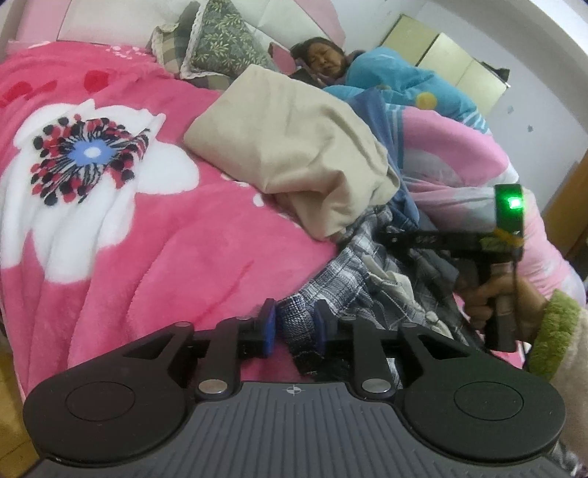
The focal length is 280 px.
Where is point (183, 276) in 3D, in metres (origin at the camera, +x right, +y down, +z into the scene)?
(-0.060, 0.020, 0.141)

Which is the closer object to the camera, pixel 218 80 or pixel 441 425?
pixel 441 425

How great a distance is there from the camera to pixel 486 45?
1.637 metres

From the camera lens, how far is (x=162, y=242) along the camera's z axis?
0.495ft

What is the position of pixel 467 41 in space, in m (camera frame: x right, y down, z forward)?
(1.625, -1.860, 1.703)

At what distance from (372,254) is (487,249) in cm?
11.1

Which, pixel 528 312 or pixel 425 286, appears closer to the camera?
pixel 528 312

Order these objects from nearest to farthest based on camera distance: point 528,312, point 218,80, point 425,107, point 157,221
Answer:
point 157,221 → point 528,312 → point 218,80 → point 425,107

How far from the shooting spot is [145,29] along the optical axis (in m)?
0.440

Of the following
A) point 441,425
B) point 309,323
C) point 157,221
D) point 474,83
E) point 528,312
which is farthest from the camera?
point 474,83

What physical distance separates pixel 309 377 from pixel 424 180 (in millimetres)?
587

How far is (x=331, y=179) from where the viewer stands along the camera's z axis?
0.253 meters

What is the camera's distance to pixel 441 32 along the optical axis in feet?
4.853

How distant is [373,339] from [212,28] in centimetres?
66.4

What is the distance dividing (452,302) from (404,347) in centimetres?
25.0

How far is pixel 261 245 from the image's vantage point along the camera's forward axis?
0.211m

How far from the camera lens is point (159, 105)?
1.011ft

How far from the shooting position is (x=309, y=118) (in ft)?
0.986

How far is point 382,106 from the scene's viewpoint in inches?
17.57

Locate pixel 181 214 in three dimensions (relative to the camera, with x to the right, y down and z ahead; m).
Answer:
(-0.078, -0.017, 0.181)

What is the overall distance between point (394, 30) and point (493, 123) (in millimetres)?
1193

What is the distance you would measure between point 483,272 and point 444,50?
222.0 cm

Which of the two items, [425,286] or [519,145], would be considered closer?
[425,286]
